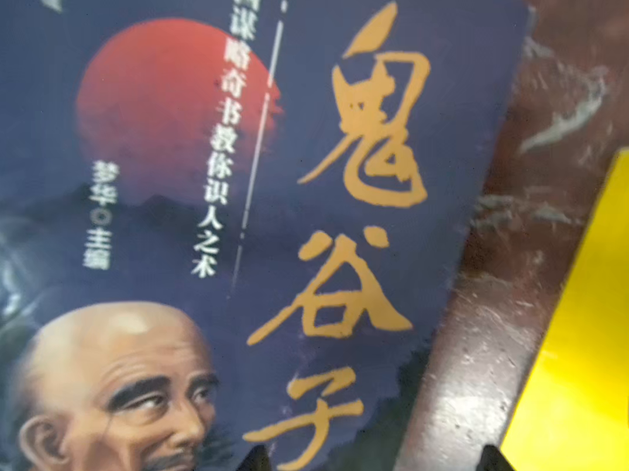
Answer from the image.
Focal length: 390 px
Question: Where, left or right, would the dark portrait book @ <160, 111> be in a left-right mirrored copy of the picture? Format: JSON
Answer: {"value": "right"}

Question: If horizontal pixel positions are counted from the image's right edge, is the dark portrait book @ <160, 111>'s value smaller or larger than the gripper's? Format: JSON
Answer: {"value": "larger"}

